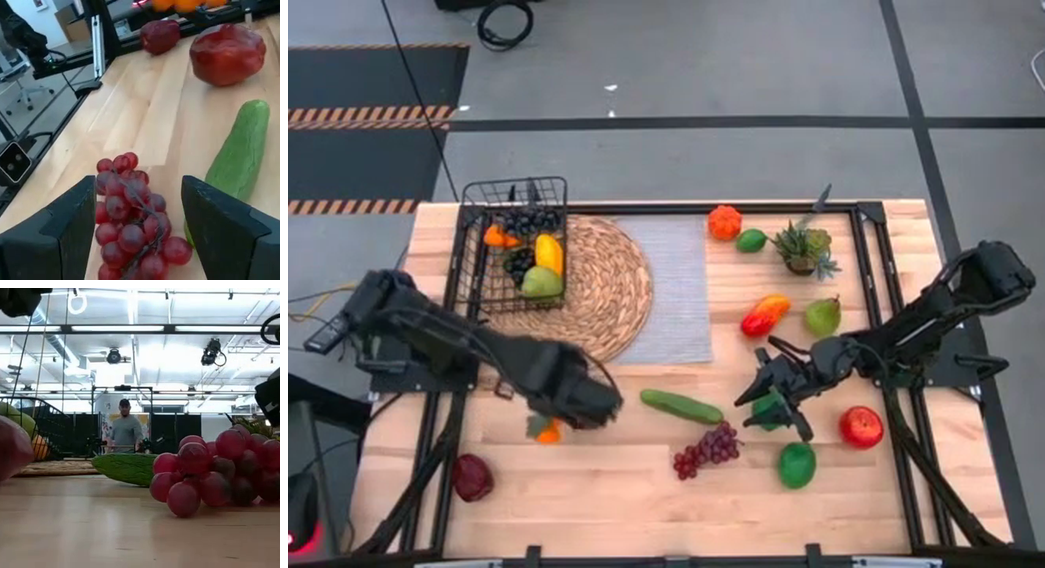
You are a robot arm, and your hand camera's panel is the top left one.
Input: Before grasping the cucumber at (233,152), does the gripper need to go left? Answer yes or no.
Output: No.
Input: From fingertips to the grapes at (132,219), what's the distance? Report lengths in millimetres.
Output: 94 mm.
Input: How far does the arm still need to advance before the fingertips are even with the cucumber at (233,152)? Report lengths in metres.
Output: 0.094 m.
